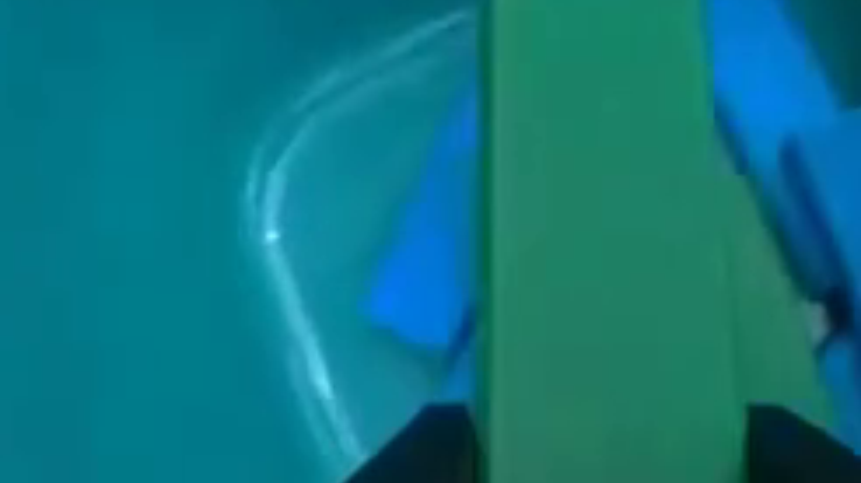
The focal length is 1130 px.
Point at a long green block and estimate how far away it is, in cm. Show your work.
Position in the image: (610, 362)
Edges: (481, 264), (729, 264)
Apparent span = 729 - 481 = 248 px
Actual span ~ 2.3 cm
Distance from the camera = focal length * actual span / apparent span = 1130 * 2.3 / 248 = 10.5 cm
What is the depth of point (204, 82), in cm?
24.5
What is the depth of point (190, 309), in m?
0.242
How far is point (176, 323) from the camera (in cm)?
23.7
